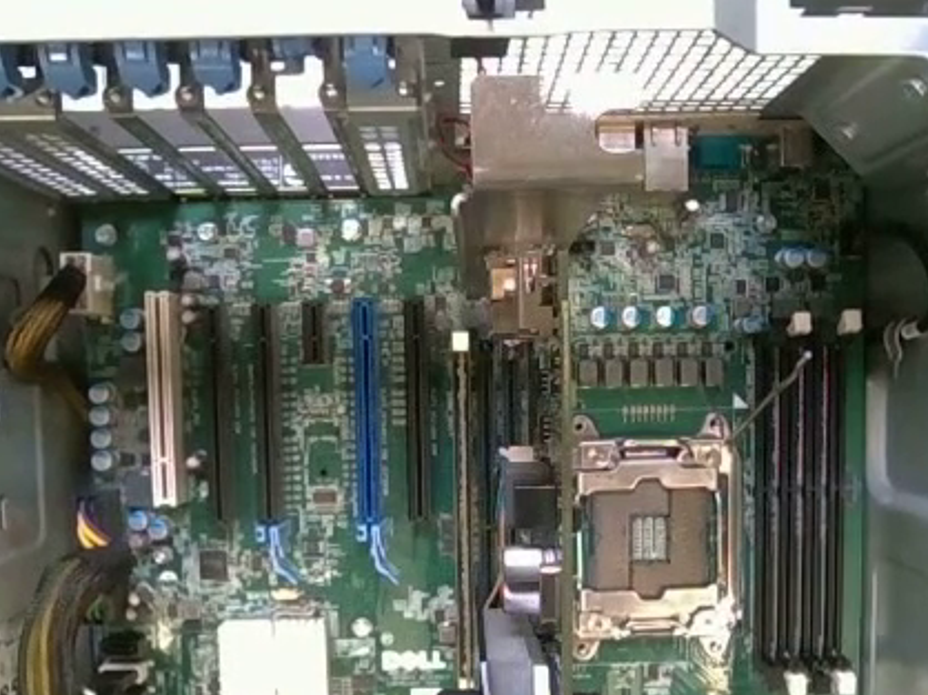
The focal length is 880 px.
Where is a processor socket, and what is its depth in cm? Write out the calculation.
Pixel: (658, 571)
Edge pixels: (658, 440), (658, 636)
Span in pixels = 636 - 440 = 196 px
True span ≈ 8.2 cm
Distance from the camera = focal length × true span / span in pixels = 880 × 8.2 / 196 = 36.8 cm
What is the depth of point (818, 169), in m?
0.36
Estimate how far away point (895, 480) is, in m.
0.35
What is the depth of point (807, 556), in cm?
36.5
